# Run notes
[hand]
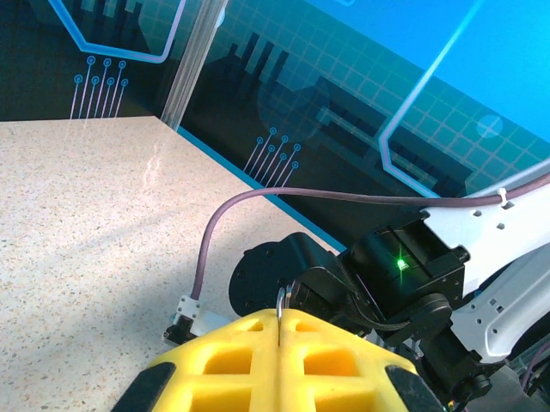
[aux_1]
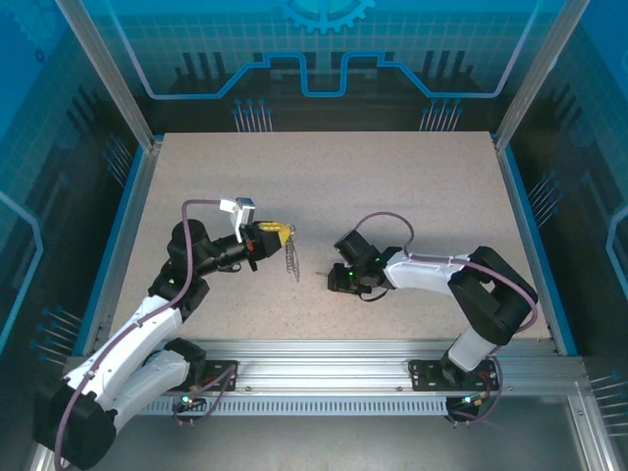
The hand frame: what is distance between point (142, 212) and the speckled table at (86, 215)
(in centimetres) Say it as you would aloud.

Nine centimetres

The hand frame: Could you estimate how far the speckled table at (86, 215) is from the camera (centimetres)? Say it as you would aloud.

Forty-eight centimetres

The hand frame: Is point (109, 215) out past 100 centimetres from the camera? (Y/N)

N

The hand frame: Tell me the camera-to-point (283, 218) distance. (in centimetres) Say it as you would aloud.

Seventy-six centimetres

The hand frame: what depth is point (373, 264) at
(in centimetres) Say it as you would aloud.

Twenty-seven centimetres

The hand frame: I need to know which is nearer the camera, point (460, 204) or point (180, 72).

Point (460, 204)

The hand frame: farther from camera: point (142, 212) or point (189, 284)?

Point (142, 212)

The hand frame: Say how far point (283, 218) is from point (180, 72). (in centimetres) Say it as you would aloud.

Forty-six centimetres

